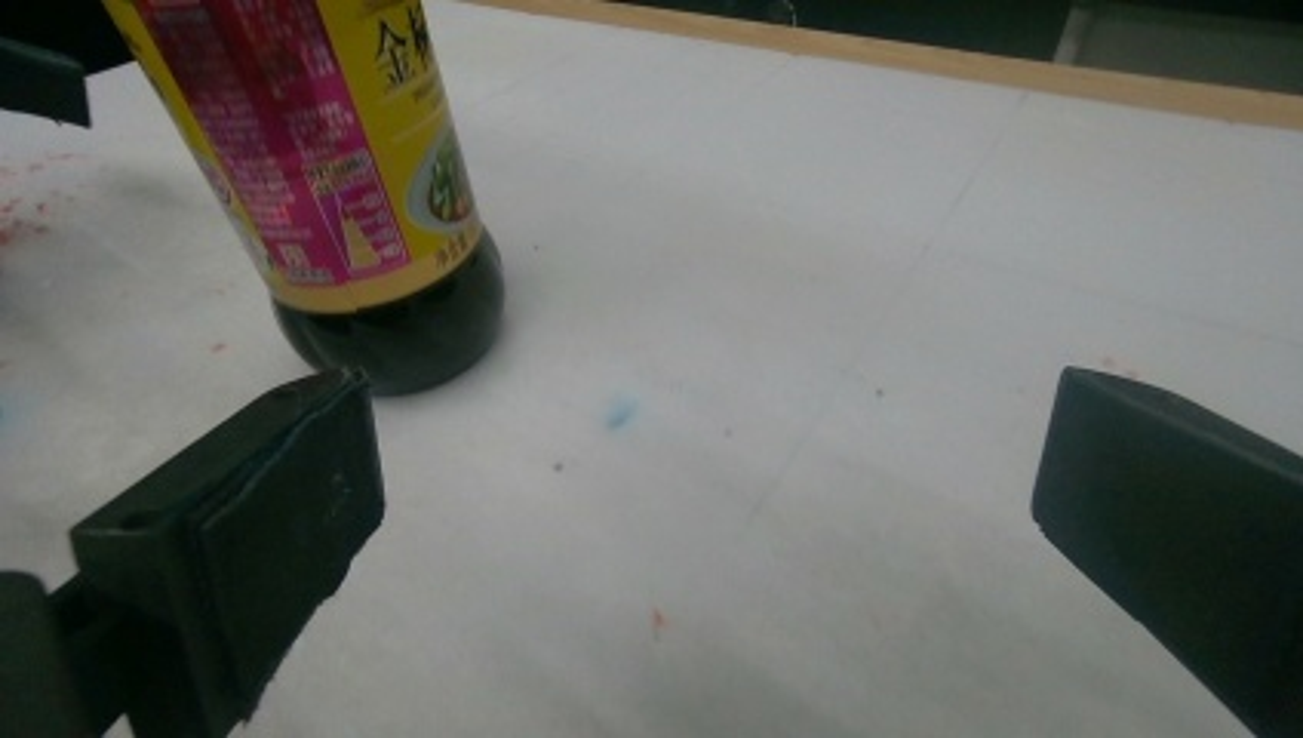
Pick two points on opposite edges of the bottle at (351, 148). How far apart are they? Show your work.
Physical span ≈ 5.9 cm
Edge pixels: (227, 217), (445, 97)
Span in pixels = √((445 - 227)² + (217 - 97)²) = 249 px
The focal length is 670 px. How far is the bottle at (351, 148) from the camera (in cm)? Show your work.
Distance from the camera = focal length × physical span / span in pixels = 670 × 5.9 / 249 = 15.9 cm
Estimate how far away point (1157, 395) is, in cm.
7.7
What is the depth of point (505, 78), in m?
0.375
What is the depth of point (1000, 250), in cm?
22.8
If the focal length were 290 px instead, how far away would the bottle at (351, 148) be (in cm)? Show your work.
Distance from the camera = focal length × physical span / span in pixels = 290 × 5.9 / 249 = 6.9 cm
